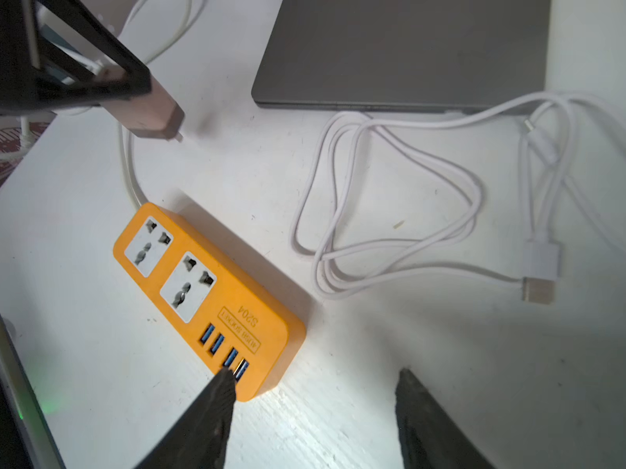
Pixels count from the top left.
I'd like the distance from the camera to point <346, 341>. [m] 0.17 m
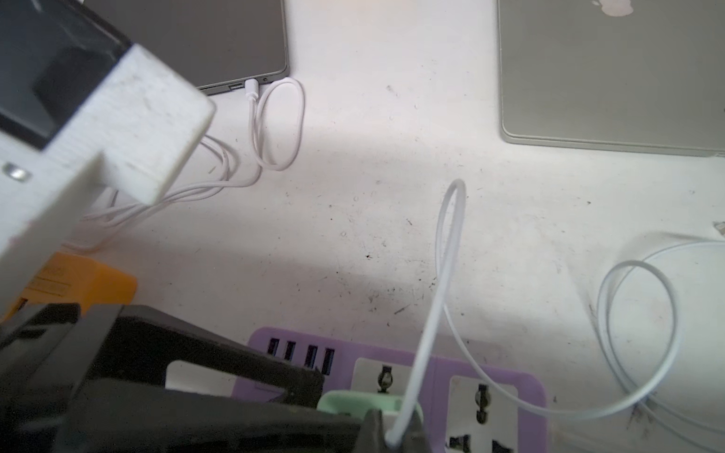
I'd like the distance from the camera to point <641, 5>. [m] 0.29 m
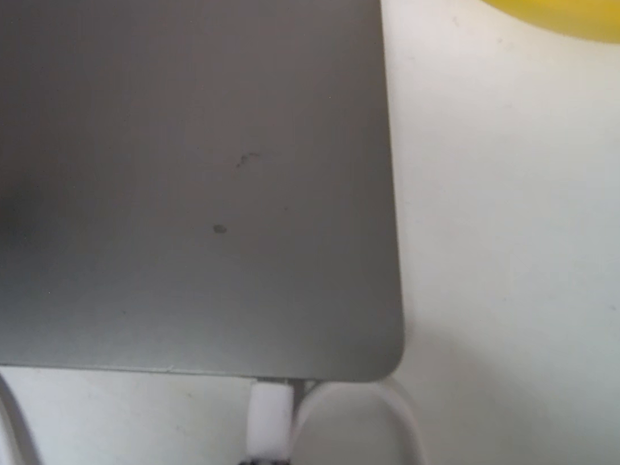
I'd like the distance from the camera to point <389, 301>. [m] 0.10 m
